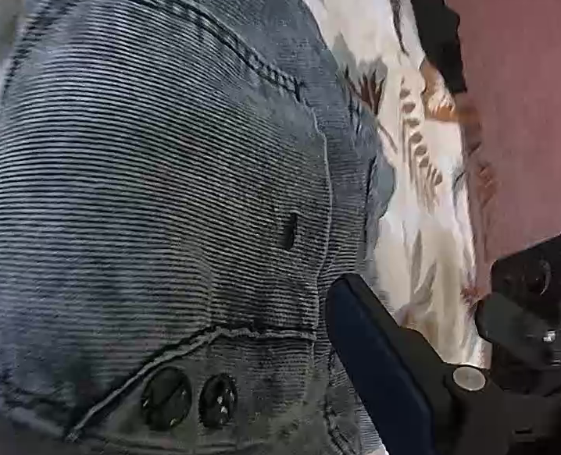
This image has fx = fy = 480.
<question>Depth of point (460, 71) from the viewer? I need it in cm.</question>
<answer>The depth of point (460, 71) is 73.6 centimeters.</answer>
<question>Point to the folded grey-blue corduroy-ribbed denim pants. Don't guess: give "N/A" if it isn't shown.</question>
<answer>(164, 175)</answer>
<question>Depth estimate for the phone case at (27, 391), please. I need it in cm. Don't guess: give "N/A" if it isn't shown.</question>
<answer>N/A</answer>
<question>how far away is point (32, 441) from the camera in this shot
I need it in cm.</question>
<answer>Along the camera's viewing axis, point (32, 441) is 7.8 centimeters out.</answer>
